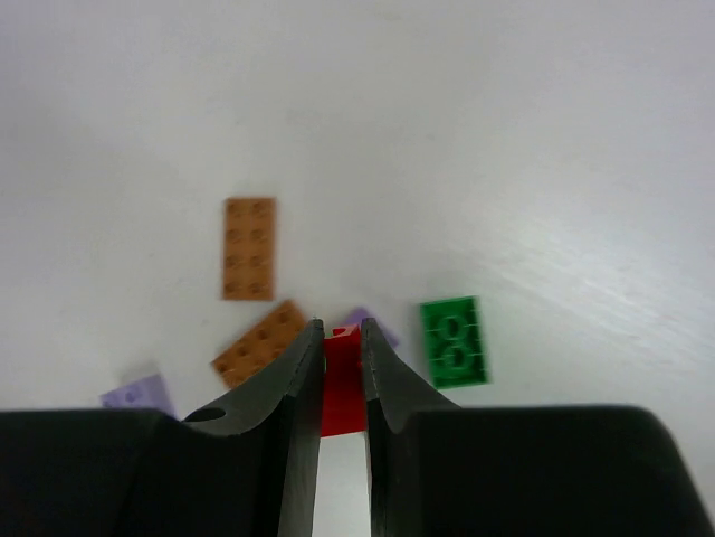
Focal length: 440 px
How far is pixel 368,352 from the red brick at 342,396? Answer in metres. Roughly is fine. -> 0.05 m
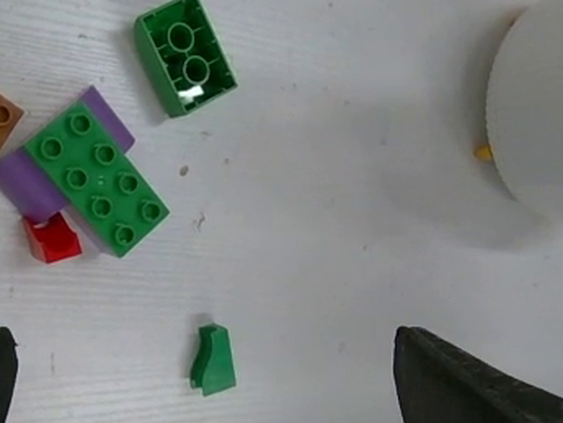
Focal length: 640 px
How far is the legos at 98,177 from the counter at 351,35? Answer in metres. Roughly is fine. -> 0.18 m
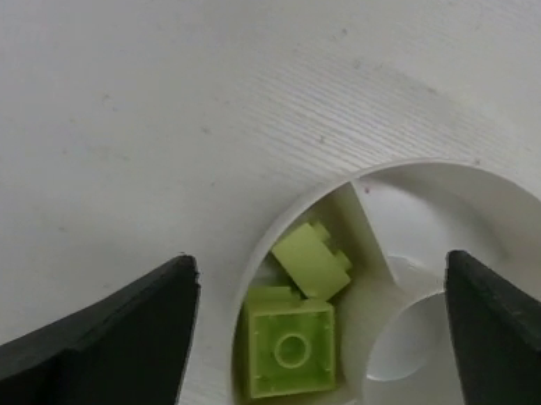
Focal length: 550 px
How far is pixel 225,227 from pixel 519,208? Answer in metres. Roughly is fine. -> 0.14 m
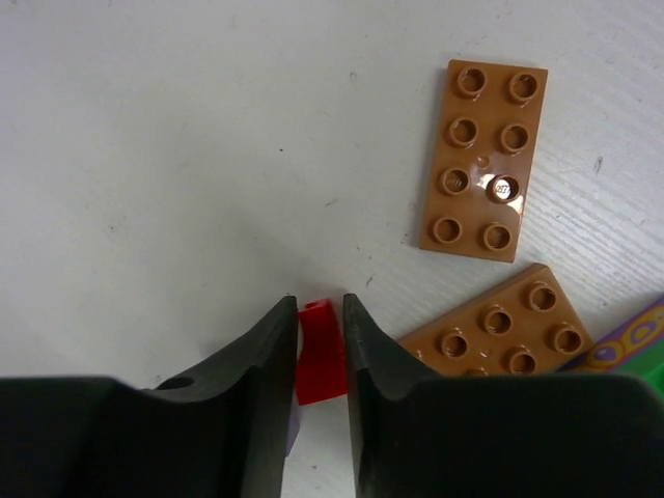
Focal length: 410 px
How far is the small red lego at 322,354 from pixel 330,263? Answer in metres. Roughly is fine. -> 0.03 m
